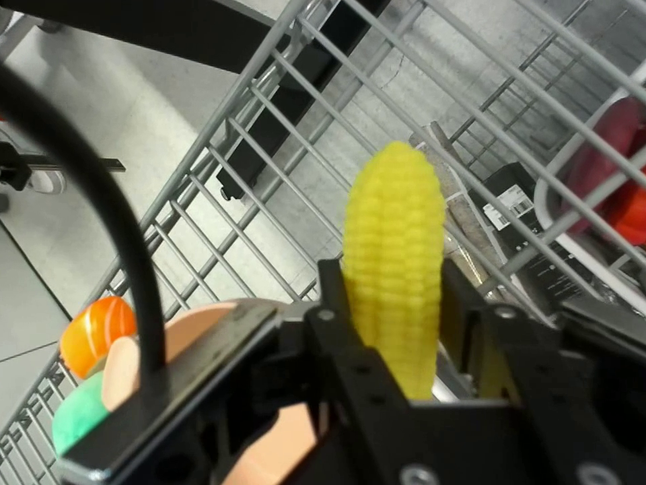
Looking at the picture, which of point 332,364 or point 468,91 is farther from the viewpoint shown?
point 468,91

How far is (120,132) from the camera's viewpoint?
1.218 m

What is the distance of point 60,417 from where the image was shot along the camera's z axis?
26.3cm

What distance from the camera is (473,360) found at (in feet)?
0.437

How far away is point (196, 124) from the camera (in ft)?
3.654

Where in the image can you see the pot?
(280, 444)

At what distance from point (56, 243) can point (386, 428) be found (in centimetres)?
155.6

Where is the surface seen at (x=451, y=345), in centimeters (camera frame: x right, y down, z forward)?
(3.8, 3.0, 14.7)

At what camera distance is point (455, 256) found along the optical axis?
77.6 cm

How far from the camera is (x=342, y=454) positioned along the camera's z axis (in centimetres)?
8.2

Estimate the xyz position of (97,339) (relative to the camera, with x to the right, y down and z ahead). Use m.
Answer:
(-0.130, 0.056, 0.281)

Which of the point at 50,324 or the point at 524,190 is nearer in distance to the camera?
the point at 524,190

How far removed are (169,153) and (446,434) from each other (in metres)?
1.165

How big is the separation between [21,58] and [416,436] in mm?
1611

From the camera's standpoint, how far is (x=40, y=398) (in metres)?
0.356

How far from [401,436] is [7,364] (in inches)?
56.64

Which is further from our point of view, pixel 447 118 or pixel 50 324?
pixel 50 324

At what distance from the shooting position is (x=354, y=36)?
900 millimetres
